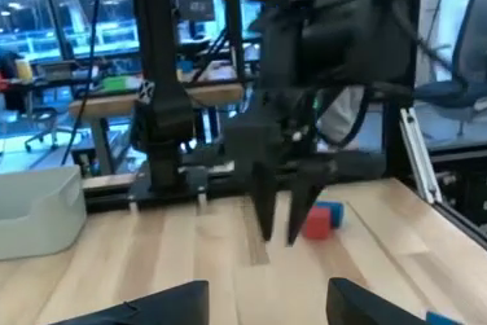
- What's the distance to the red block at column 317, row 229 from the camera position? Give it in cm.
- 51.7 cm
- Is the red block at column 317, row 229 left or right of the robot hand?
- right
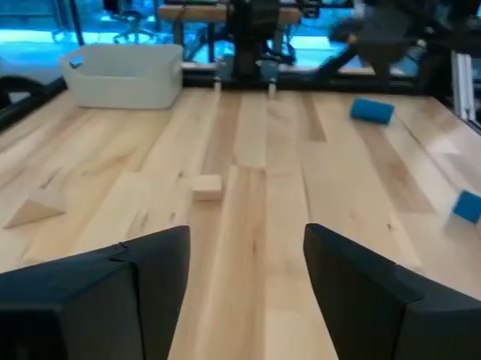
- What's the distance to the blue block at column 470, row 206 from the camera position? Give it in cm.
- 32.0 cm
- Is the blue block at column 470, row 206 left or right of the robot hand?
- right
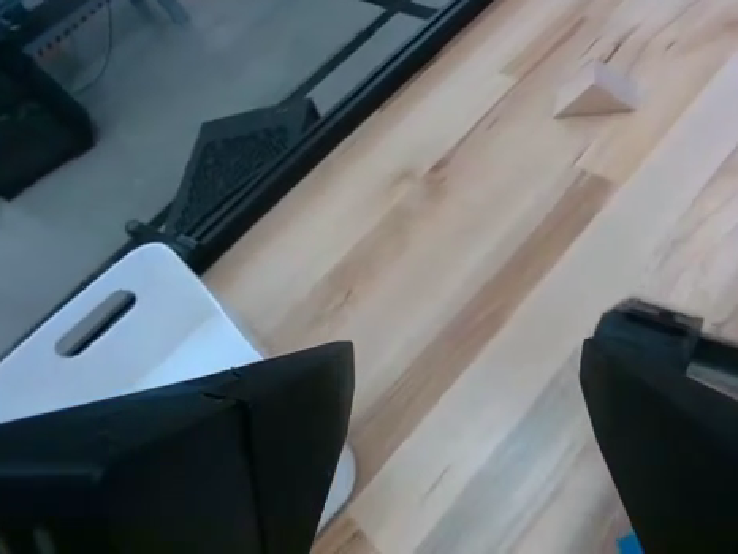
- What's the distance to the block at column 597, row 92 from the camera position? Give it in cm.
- 37.0 cm
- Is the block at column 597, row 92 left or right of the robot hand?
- right
